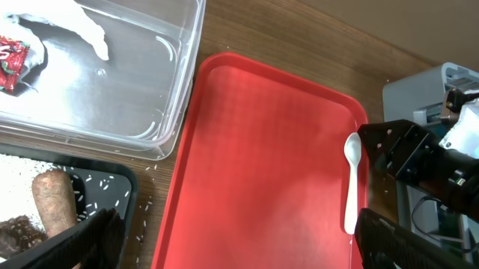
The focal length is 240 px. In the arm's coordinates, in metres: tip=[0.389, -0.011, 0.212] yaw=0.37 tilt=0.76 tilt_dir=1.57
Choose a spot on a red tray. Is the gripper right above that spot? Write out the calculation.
Red tray: pixel (253, 217)
Going straight down, the gripper lands at: (180, 203)
Error right in the picture ~ 0.098 m
Error up in the picture ~ -0.018 m
Picture right, in the arm's axes = (cos(yaw), sin(yaw)) = (cos(0.37), sin(0.37)) = (0.932, 0.362)
Picture up, in the arm's axes = (-sin(yaw), cos(yaw)) = (-0.362, 0.932)
Move = error right * picture right + error up * picture up = 0.098 * (0.932, 0.362) + (-0.018) * (-0.362, 0.932) = (0.098, 0.019) m
Target = tip + move = (0.389, -0.011) + (0.098, 0.019) = (0.487, 0.008) m
Length of the move = sqrt(0.098**2 + 0.019**2) = 0.100 m
Lined up (within 0.02 m)? 0.100 >= 0.02, so no
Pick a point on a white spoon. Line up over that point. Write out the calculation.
White spoon: pixel (353, 142)
Going straight down, the gripper lands at: (180, 203)
Error right in the picture ~ 0.275 m
Error up in the picture ~ 0.098 m
Picture right, in the arm's axes = (cos(yaw), sin(yaw)) = (cos(0.37), sin(0.37)) = (0.932, 0.362)
Picture up, in the arm's axes = (-sin(yaw), cos(yaw)) = (-0.362, 0.932)
Move = error right * picture right + error up * picture up = 0.275 * (0.932, 0.362) + 0.098 * (-0.362, 0.932) = (0.221, 0.191) m
Target = tip + move = (0.389, -0.011) + (0.221, 0.191) = (0.610, 0.180) m
Length of the move = sqrt(0.221**2 + 0.191**2) = 0.292 m
Lined up already (within 0.02 m)? 0.292 >= 0.02, so no
